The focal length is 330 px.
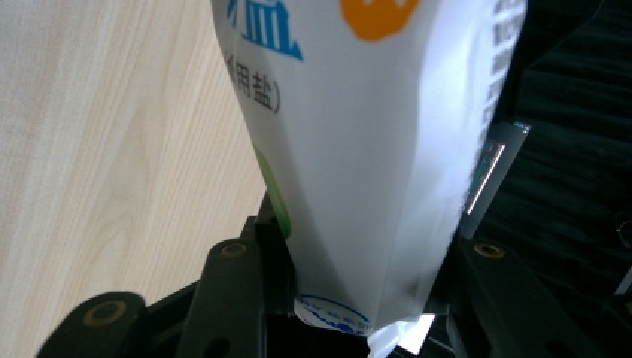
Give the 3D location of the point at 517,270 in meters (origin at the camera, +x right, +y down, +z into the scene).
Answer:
(0.042, 0.019, 0.067)

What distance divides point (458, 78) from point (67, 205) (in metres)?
0.21

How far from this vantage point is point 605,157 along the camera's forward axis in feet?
5.23

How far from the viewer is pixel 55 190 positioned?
17.2 centimetres

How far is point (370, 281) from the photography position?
0.07m

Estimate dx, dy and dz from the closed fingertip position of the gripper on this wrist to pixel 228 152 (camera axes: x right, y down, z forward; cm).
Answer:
(-9.3, -3.2, 20.4)

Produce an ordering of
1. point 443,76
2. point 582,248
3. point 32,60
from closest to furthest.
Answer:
point 443,76
point 32,60
point 582,248

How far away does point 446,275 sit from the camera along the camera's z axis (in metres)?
0.08

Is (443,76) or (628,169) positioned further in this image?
(628,169)

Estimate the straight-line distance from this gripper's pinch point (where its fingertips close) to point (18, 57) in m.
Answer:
0.15

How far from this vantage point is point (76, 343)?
0.165 ft

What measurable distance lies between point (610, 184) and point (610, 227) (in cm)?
23.5

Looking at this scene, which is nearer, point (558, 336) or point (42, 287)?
point (558, 336)

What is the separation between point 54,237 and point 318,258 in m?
0.18

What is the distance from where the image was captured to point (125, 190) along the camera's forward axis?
216mm

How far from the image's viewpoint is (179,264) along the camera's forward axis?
0.32 m

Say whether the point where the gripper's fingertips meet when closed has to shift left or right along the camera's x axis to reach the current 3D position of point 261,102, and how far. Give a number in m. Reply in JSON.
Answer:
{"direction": "left", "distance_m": 0.018}

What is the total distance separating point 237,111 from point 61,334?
10.45 inches

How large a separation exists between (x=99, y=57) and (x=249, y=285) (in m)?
0.16

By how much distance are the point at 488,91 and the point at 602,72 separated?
80.14 inches

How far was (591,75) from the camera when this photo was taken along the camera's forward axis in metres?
1.54

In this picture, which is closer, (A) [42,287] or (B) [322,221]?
(B) [322,221]

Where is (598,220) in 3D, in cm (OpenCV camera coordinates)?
(147.3, 21.5, 167.3)

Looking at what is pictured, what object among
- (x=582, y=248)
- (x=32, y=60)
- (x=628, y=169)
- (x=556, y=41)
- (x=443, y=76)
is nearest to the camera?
(x=443, y=76)

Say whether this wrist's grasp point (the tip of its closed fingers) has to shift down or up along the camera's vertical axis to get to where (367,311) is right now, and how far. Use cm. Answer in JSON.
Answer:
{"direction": "down", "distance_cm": 2.5}

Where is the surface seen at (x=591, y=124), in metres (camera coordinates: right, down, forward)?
(1.357, -0.266, 1.582)

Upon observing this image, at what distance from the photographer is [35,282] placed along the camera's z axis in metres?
0.18
